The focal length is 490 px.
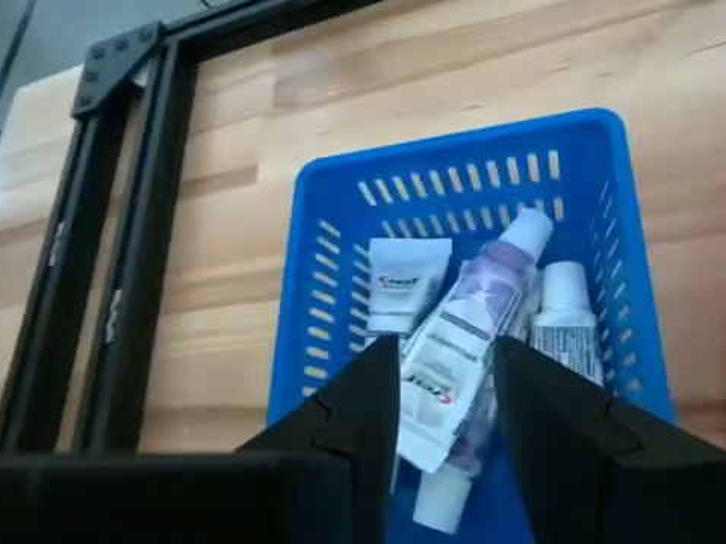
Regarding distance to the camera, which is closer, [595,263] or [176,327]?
[595,263]

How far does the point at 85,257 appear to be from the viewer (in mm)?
298

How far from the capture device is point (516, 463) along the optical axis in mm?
90

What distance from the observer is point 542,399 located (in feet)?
0.24

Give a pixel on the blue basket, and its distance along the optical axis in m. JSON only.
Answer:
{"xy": [463, 166], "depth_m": 0.168}

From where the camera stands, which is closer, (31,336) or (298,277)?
(298,277)

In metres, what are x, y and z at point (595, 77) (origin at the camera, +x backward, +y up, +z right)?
(-0.215, 0.089, 0.106)

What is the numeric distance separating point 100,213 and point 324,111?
6.05 inches

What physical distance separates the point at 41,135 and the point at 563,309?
38.2 centimetres

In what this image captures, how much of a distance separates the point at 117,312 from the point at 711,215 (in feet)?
0.89

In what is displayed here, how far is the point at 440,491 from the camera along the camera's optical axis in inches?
6.12

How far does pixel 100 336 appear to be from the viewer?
0.26m

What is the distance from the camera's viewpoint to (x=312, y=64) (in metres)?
0.29

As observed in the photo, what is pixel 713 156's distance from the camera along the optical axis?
18.2 cm

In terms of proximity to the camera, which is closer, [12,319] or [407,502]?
[407,502]

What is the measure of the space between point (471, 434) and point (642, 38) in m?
0.19

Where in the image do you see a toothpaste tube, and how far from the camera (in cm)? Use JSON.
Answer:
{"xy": [499, 280], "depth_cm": 17.2}

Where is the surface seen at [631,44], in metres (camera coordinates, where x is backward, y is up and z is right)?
(-0.214, 0.104, 0.123)

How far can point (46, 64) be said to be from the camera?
7.288 feet
